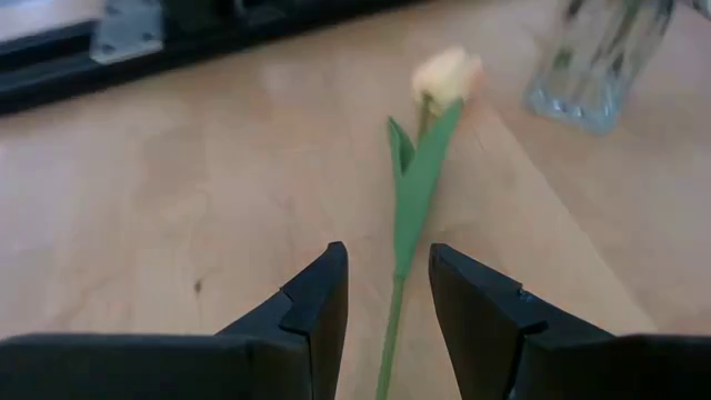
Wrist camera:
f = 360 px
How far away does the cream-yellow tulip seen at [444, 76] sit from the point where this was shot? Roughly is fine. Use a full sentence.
The cream-yellow tulip seen at [444, 76] lies at roughly 20 cm from the camera.

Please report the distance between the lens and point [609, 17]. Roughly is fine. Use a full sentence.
The camera's distance to point [609, 17] comes out to 19 cm.

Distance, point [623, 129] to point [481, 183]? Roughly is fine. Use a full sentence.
The distance separating point [623, 129] and point [481, 183] is roughly 10 cm.

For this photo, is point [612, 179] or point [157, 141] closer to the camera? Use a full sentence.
When point [612, 179] and point [157, 141] are compared by distance to the camera, the closer is point [612, 179].

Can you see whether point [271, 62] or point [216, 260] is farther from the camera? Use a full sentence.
Comparing point [271, 62] with point [216, 260], the object at greater depth is point [271, 62].

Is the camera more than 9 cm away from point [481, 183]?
yes

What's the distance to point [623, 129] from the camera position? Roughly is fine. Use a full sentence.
From the lens, point [623, 129] is about 22 cm away.

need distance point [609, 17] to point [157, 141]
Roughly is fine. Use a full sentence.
Point [157, 141] lies at a distance from point [609, 17] of about 29 cm.

